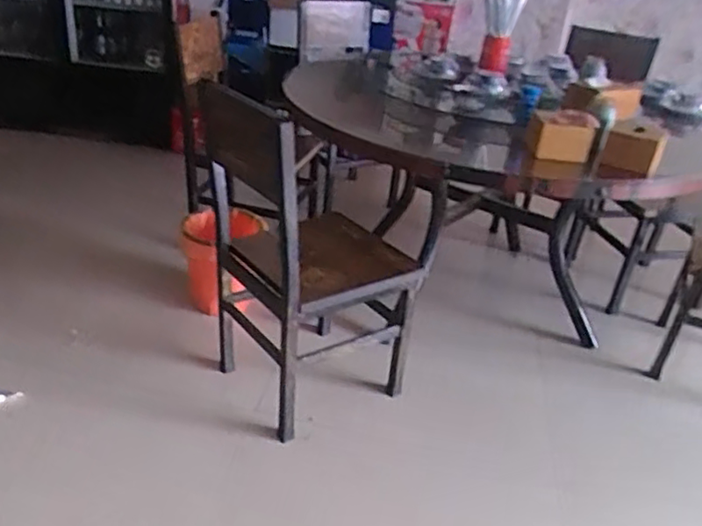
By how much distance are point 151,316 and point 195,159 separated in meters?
0.52

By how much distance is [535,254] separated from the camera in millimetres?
2437

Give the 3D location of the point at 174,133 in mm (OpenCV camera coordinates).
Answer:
(-774, -566, 2787)

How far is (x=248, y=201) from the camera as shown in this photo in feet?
6.84

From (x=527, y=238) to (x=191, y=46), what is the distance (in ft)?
4.46

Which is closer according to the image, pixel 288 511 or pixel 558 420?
pixel 288 511

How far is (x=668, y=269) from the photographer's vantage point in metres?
2.26

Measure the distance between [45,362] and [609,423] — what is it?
154.2cm

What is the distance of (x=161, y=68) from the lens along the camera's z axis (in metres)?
2.70

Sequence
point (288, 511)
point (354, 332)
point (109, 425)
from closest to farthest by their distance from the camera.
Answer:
point (288, 511) < point (109, 425) < point (354, 332)

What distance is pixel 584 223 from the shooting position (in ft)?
7.68

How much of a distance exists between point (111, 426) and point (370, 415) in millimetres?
669

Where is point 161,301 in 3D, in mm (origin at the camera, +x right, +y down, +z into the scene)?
(-613, 123, 2051)

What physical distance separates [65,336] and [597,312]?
66.77 inches

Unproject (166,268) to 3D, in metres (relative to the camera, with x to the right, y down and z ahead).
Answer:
(-0.638, 0.020, 2.199)

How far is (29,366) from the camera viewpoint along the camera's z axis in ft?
5.72

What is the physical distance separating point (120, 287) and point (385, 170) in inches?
45.10

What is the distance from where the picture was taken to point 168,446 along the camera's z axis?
1.60 meters

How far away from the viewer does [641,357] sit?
2.06 m

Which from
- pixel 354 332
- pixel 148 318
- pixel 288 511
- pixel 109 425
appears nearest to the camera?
pixel 288 511

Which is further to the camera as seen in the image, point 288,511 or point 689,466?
point 689,466

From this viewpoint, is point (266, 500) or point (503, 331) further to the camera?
point (503, 331)

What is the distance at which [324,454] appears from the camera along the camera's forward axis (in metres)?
1.58
